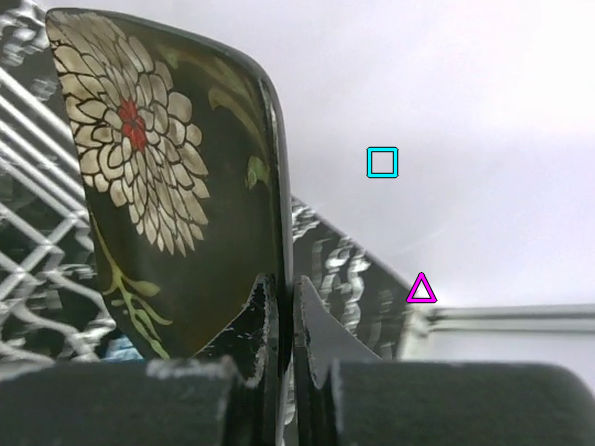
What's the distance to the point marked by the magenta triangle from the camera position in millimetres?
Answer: 647 mm
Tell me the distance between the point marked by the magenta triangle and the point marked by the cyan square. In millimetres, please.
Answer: 289 mm
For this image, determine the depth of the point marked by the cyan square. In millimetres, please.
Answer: 427 mm
